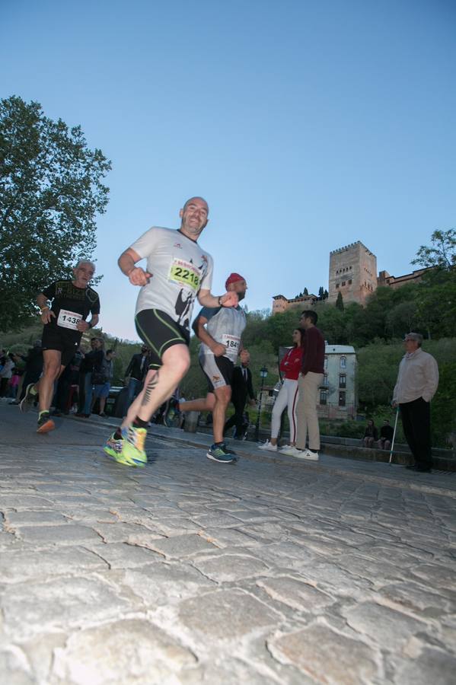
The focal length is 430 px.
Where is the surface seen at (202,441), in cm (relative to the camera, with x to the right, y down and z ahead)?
(-46, 176, 764)

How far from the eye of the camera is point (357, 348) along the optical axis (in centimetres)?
7944

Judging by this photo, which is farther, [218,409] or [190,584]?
[218,409]

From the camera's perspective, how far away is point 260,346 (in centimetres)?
7338

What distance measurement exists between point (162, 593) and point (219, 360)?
3.94 m

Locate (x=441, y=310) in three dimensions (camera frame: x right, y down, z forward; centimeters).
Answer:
(1028, -152, 2052)

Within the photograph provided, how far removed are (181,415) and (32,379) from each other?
17.8ft

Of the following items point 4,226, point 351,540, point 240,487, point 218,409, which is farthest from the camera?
point 4,226

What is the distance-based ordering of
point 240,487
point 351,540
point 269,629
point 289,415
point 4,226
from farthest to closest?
point 4,226 → point 289,415 → point 240,487 → point 351,540 → point 269,629

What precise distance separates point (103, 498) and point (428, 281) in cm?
2430

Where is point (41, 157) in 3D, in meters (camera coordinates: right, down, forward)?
(-8.43, -8.38, 19.30)

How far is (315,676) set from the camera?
3.04 feet

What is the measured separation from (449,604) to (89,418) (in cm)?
928

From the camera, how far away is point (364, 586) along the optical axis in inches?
59.7

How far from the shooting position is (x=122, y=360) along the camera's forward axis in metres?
66.7

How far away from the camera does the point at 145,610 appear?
43.3 inches

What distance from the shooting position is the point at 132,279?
3.52 m

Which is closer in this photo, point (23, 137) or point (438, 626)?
point (438, 626)

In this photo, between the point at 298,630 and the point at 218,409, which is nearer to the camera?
the point at 298,630

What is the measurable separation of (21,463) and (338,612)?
249cm

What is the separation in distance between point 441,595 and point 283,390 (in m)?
5.85

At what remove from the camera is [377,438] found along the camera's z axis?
2120 centimetres

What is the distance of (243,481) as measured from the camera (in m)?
3.65
